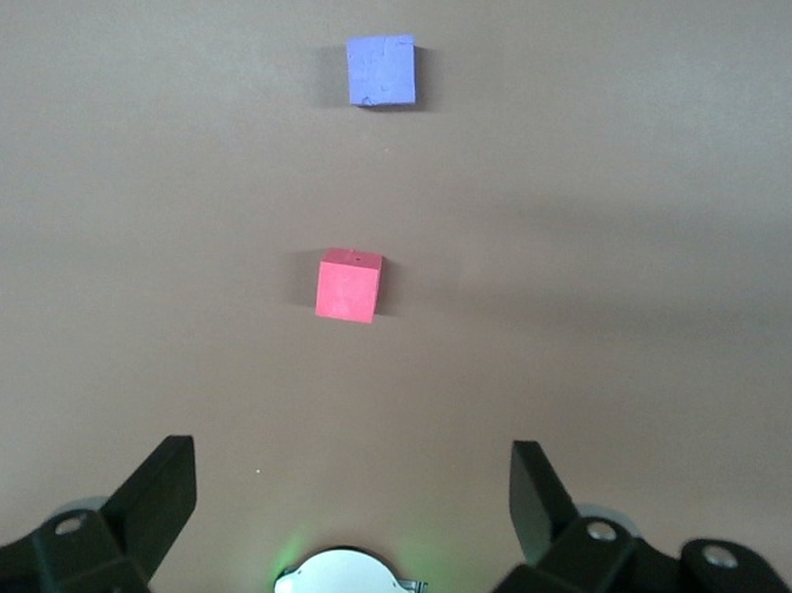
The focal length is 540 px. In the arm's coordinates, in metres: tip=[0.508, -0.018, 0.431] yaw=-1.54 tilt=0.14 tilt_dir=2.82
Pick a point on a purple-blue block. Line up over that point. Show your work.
Purple-blue block: pixel (380, 61)
Spot straight below the gripper: (397, 237)
Gap right in the image: about -0.012 m
Gap up in the image: about 0.174 m
Image right, in the arm's axes = (cos(yaw), sin(yaw)) = (cos(-1.54), sin(-1.54)) = (0.031, -1.000)
Image up, in the arm's axes = (-sin(yaw), cos(yaw)) = (1.000, 0.031)
Move = gap right * image right + gap up * image up = -0.012 * (0.031, -1.000) + 0.174 * (1.000, 0.031) = (0.174, 0.017) m
New position = tip + move = (0.508, -0.018) + (0.174, 0.017) = (0.682, -0.001) m
Length of the move = sqrt(0.174^2 + 0.017^2) = 0.175 m
Lined up before moving (within 0.02 m)? 0.175 >= 0.02, so no
